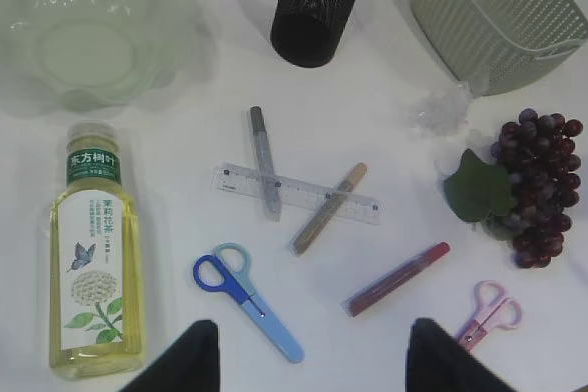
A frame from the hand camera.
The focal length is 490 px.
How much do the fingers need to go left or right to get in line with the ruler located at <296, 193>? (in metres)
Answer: Left 0.014 metres.
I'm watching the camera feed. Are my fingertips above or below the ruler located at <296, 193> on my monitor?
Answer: Below.
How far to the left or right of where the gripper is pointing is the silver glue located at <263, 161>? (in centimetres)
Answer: Left 4.7 centimetres.
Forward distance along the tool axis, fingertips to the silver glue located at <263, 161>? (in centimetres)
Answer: 37.6 centimetres.
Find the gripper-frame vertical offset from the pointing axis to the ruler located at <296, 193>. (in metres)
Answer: Down 0.072 metres.
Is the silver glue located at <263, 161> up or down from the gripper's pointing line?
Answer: Down.
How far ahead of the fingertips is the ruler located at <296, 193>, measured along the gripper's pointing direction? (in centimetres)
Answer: 35.4 centimetres.
